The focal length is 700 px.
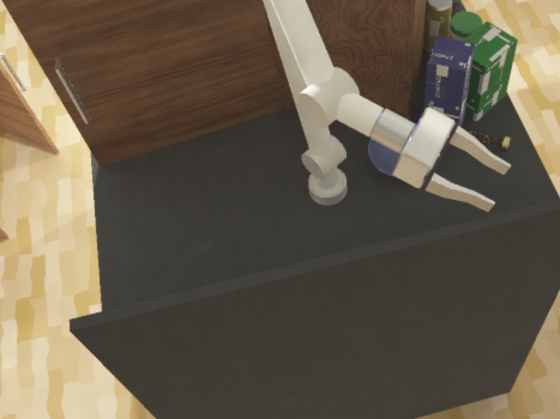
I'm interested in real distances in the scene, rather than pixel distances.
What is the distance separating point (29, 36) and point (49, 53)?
4.4 centimetres

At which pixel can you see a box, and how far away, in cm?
(488, 68), 126.1 cm

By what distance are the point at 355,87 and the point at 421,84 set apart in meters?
0.594

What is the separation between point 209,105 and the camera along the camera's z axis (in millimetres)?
1381

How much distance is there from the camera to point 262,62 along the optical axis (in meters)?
1.330

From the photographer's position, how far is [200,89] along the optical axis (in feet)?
4.391

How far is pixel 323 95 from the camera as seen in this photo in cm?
88.3

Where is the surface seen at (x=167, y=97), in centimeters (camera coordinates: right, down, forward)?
(-20.5, -20.7, 133.0)

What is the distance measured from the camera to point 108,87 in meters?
1.270

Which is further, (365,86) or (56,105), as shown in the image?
(56,105)

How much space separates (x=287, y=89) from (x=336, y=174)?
0.236 meters

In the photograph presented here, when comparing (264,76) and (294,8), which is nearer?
(294,8)

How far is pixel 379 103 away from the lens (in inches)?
53.95

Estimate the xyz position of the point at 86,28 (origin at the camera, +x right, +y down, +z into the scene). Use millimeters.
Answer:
(-303, -288, 1158)

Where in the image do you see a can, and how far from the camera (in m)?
(437, 19), 1.397 m

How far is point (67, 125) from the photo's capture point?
272.6 centimetres

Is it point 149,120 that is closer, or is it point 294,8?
point 294,8

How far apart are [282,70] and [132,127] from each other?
0.992 ft

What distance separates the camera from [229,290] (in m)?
1.107
